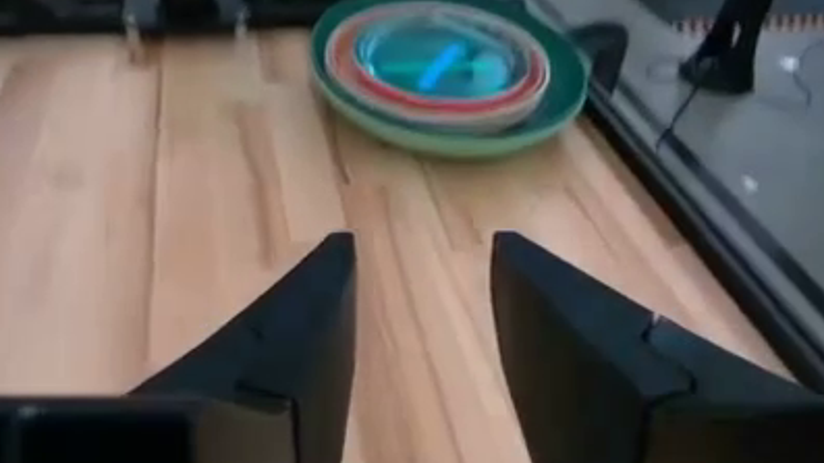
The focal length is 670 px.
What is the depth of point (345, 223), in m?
0.48
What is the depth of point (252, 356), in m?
0.07
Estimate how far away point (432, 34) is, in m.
0.63
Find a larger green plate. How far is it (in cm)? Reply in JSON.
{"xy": [426, 140], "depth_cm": 52.4}
